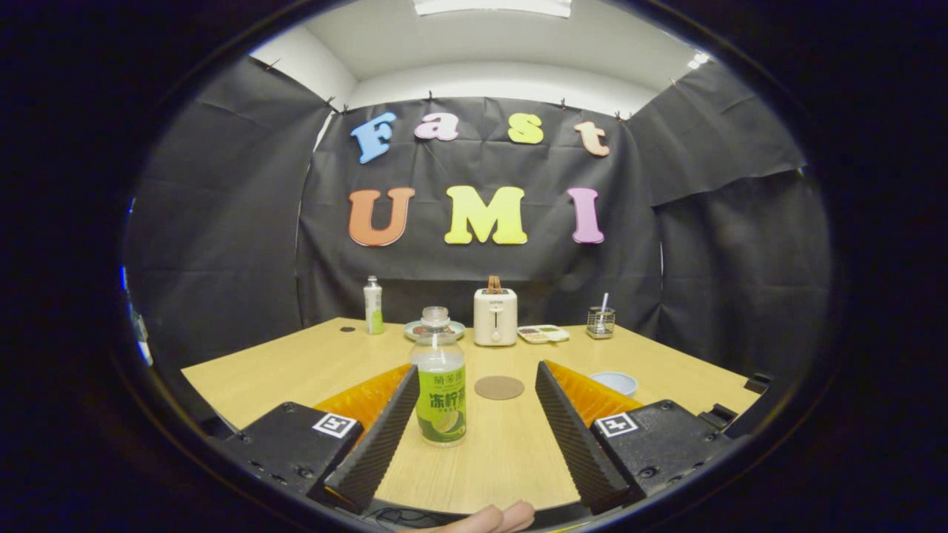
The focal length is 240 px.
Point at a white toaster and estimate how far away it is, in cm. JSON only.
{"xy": [495, 317], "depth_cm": 66.9}
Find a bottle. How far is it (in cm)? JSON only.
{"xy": [440, 385], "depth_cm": 20.1}
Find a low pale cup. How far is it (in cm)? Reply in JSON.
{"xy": [614, 383], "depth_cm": 24.0}
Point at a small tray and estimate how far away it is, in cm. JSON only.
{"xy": [543, 334], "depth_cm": 74.8}
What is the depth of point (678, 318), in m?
0.830
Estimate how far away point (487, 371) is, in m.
0.487
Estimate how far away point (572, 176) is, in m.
1.017
